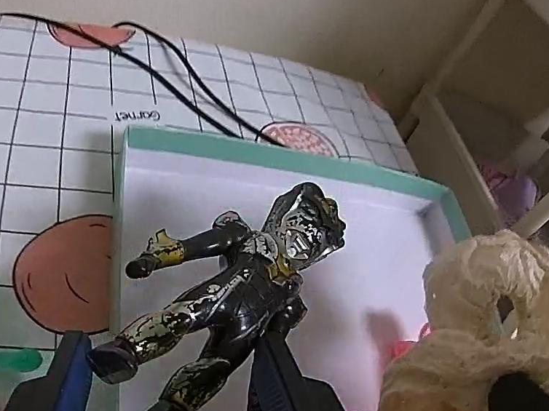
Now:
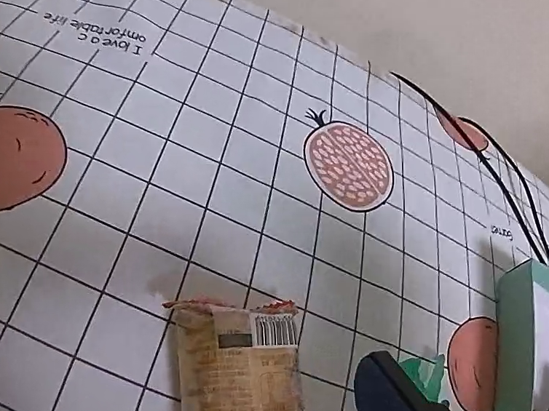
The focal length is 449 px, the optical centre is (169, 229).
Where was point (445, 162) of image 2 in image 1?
[49, 72]
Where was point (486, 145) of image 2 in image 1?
[130, 36]
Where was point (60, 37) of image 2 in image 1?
out of view
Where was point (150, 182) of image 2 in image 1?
out of view
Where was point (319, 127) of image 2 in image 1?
out of view
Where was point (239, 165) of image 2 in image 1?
out of view
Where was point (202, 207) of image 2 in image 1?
out of view
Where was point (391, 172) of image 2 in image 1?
out of view
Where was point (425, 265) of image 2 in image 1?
out of view
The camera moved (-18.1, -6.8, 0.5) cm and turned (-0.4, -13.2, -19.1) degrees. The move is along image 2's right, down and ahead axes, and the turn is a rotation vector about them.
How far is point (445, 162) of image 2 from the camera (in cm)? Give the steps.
Match in image 1: (49, 72)
Lens distortion: too large to triangulate
Estimated depth: about 28.3 cm
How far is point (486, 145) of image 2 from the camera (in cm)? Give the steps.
Match in image 1: (130, 36)
Lens distortion: too large to triangulate
Estimated depth: about 31.2 cm
